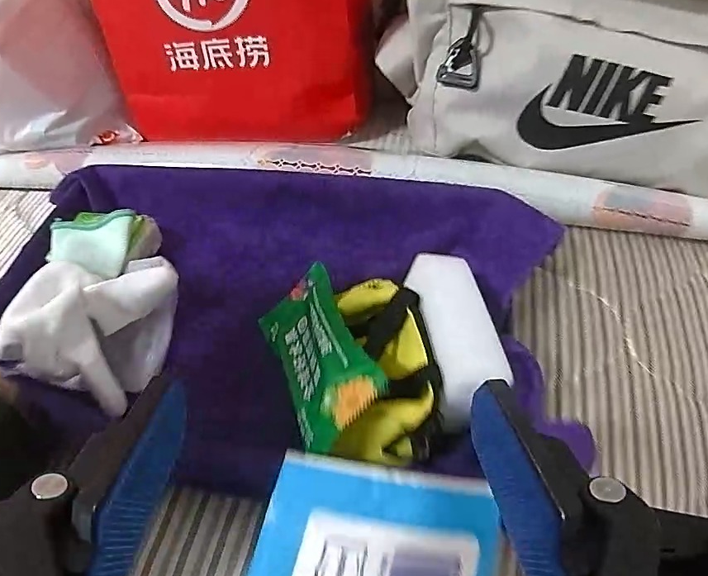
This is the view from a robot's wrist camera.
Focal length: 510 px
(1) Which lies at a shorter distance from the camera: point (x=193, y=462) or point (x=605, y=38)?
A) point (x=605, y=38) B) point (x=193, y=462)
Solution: B
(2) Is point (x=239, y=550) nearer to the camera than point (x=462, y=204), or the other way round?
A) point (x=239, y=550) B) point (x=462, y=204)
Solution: A
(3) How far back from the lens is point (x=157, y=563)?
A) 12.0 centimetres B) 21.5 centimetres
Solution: B
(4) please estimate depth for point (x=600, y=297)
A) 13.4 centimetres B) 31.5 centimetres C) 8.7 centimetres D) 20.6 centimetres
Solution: B
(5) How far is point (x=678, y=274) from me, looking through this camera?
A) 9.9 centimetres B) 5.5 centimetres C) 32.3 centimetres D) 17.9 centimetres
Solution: C
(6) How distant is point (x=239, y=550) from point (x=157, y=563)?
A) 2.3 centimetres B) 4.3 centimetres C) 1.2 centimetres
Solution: B
